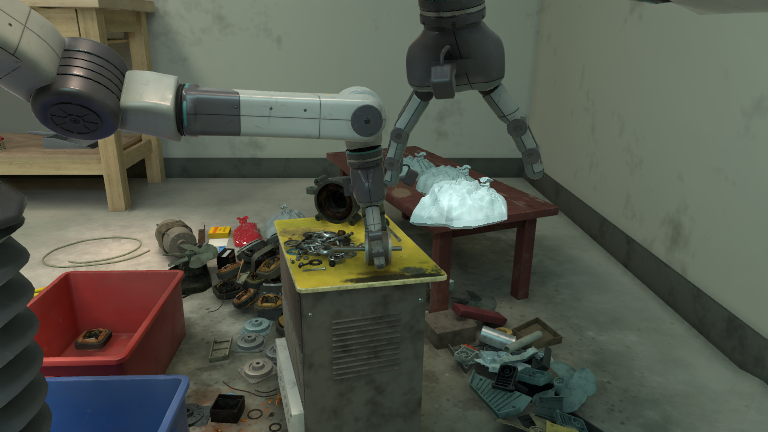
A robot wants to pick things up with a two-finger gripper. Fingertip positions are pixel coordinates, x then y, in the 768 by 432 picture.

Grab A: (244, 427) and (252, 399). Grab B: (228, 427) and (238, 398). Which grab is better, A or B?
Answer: B

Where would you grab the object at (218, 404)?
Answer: [[207, 412], [251, 407]]

